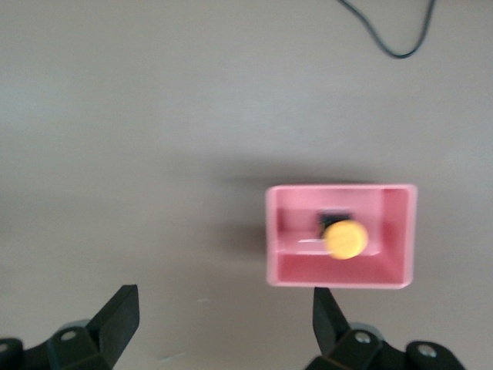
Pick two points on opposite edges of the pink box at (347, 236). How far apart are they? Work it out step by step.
True span ≈ 15.6 cm
Edge pixels: (267, 236), (414, 236)
Span in pixels = 414 − 267 = 147 px
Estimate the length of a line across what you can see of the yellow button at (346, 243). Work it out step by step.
True span ≈ 3.8 cm
Edge pixels: (342, 221), (349, 257)
Span in pixels = √((349 − 342)² + (257 − 221)²) = 37 px
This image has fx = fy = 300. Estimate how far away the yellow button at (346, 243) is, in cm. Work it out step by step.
Depth = focal length × true span ÷ span in pixels = 300 × 3.8 ÷ 37 = 30.8 cm
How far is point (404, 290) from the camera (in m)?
0.38
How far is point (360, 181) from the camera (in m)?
0.37
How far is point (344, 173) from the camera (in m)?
0.37
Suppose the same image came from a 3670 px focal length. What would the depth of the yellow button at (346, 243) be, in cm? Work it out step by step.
Depth = focal length × true span ÷ span in pixels = 3670 × 3.8 ÷ 37 = 376.9 cm
